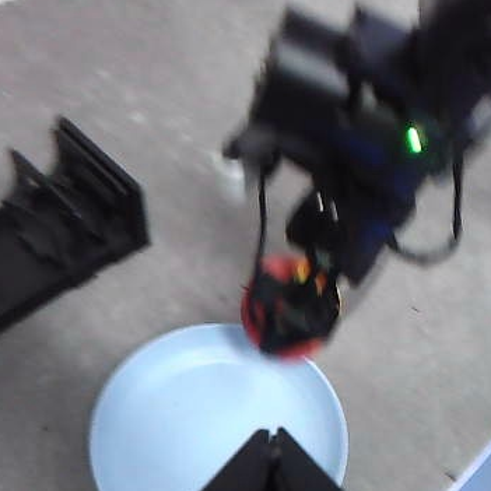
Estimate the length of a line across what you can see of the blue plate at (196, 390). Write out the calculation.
Real size ≈ 19.7 cm
Edge pixels: (90, 454), (330, 386)
Apparent size = √((330 - 90)² + (454 - 386)²) = 249 px
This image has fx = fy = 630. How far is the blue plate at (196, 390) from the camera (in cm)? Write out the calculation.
Depth = focal length × real size / apparent size = 630 × 19.7 / 249 = 49.8 cm
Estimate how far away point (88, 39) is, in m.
0.784
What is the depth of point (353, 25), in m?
0.359
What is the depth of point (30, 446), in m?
0.503
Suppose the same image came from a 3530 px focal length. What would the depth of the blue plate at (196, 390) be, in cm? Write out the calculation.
Depth = focal length × real size / apparent size = 3530 × 19.7 / 249 = 279.3 cm
